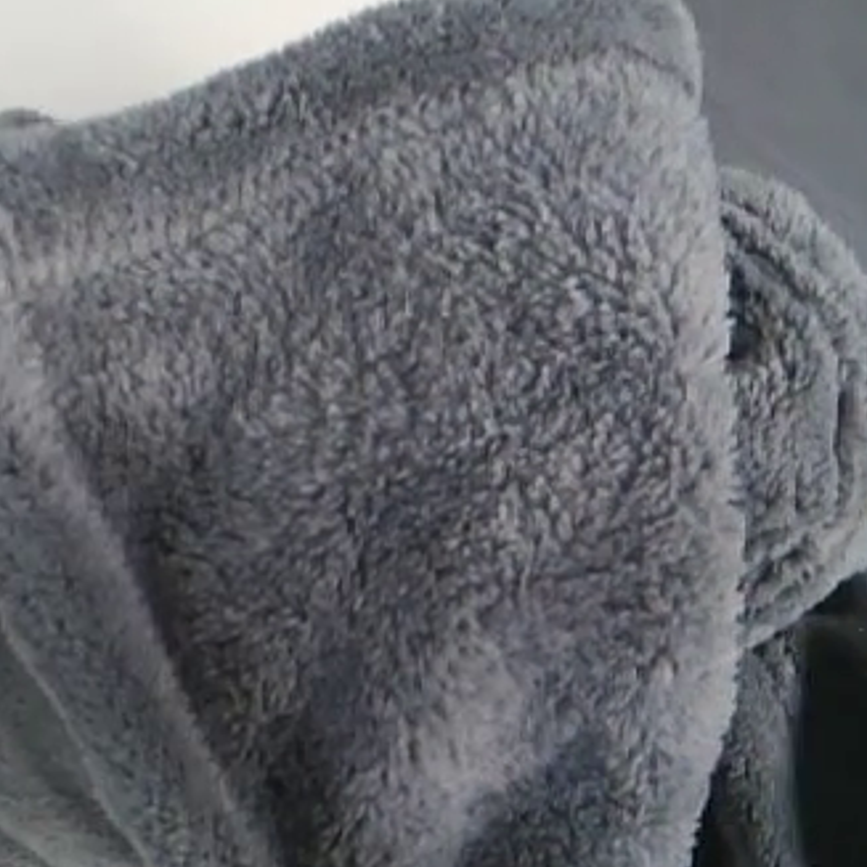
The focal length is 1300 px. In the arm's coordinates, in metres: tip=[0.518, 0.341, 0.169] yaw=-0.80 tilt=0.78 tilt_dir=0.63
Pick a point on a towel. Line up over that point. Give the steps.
Towel: pixel (359, 449)
Where the gripper would land: (281, 839)
Error right in the image ≈ 0.006 m
Error up in the image ≈ 0.046 m
Image right, in the arm's axes = (cos(yaw), sin(yaw)) = (cos(-0.80), sin(-0.80)) = (0.697, -0.717)
Image up, in the arm's axes = (-sin(yaw), cos(yaw)) = (0.717, 0.697)
Move = error right × image right + error up × image up = 0.006 × (0.697, -0.717) + 0.046 × (0.717, 0.697) = (0.037, 0.028) m
New position = tip + move = (0.518, 0.341) + (0.037, 0.028) = (0.555, 0.369) m
Length of the move = √(0.037² + 0.028²) = 0.046 m
Already lined up (within 0.02 m)? 0.046 ≥ 0.02, so no
